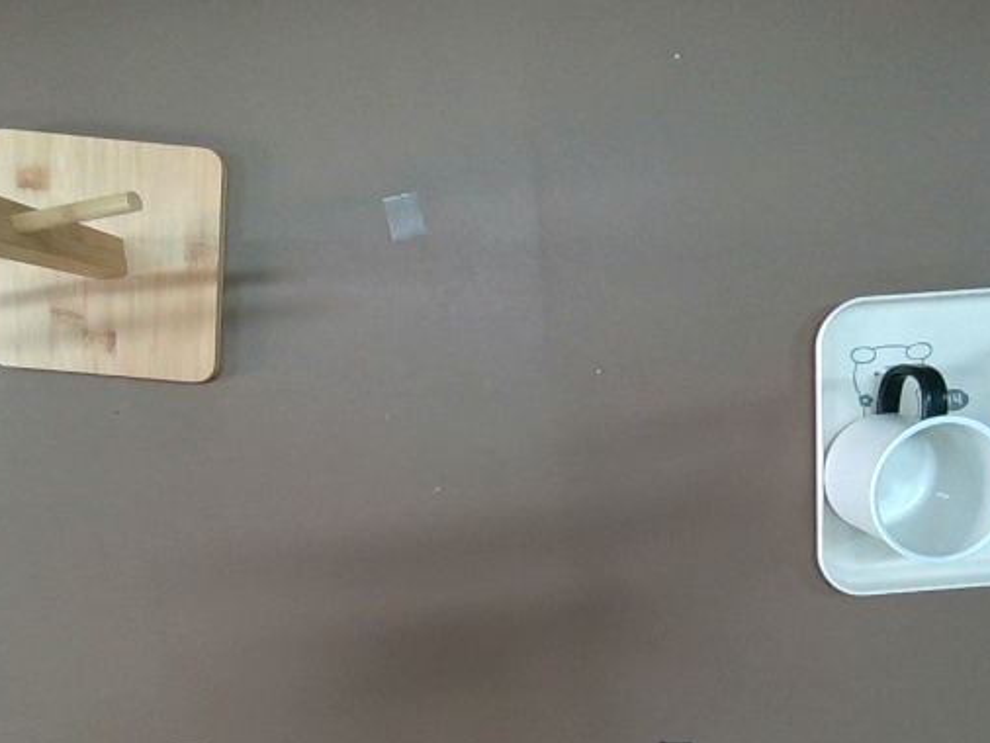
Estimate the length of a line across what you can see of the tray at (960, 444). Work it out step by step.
Real span ≈ 21.9 cm
Edge pixels: (960, 292), (960, 587)
Span in the image = 587 - 292 = 295 px
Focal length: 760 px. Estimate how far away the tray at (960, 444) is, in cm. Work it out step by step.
Depth = focal length × real span / span in the image = 760 × 21.9 / 295 = 56.4 cm
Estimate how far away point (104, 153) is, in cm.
50.8
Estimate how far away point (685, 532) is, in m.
0.563
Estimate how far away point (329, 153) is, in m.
0.519
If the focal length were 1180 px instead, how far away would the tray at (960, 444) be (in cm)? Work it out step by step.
Depth = focal length × real span / span in the image = 1180 × 21.9 / 295 = 87.6 cm
